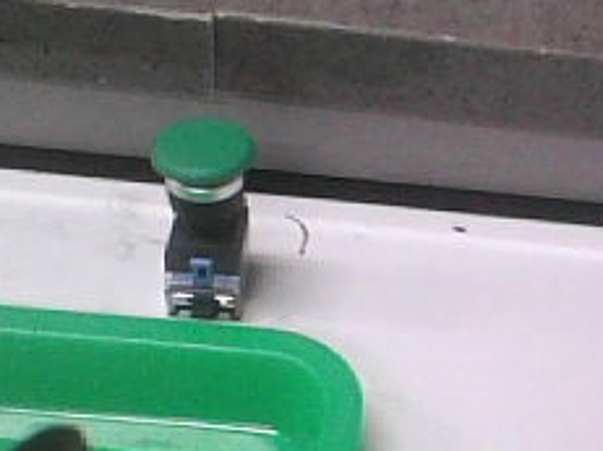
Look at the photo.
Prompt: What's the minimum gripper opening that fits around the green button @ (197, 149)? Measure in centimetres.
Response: 3.6 centimetres

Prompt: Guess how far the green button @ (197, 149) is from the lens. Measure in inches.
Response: 19.0 inches

